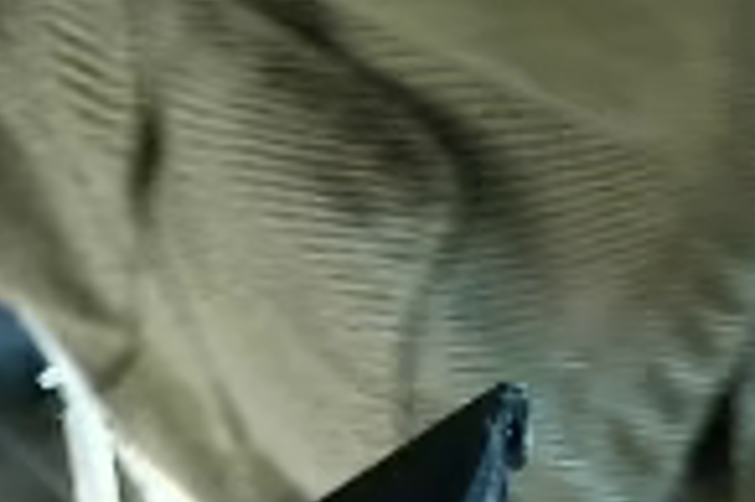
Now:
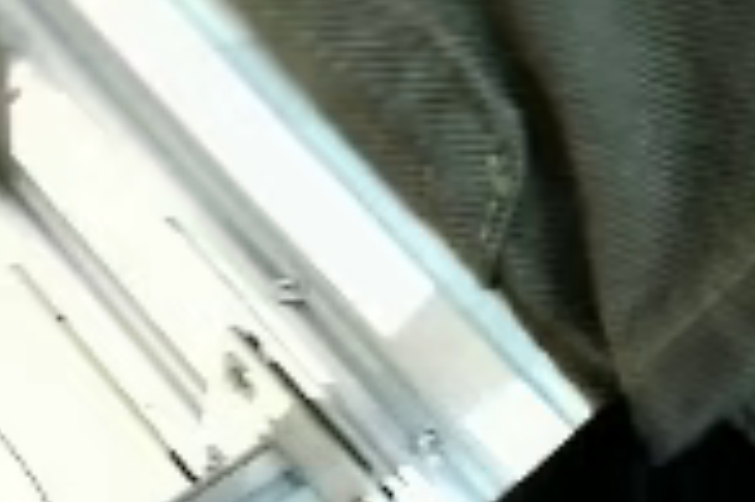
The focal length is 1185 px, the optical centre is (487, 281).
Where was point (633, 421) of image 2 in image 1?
on the gripper
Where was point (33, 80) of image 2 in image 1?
out of view
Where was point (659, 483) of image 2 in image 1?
on the gripper
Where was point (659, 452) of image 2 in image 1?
on the gripper
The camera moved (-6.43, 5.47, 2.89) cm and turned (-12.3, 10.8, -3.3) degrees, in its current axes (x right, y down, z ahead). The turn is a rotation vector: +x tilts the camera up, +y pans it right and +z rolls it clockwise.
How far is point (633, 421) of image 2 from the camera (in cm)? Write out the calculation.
In image 1: it moves with the camera, so can't triangulate
Depth by eye ≈ 14.5 cm
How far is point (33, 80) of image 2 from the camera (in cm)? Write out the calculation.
In image 1: out of view, so can't triangulate
Depth by eye ≈ 44.5 cm
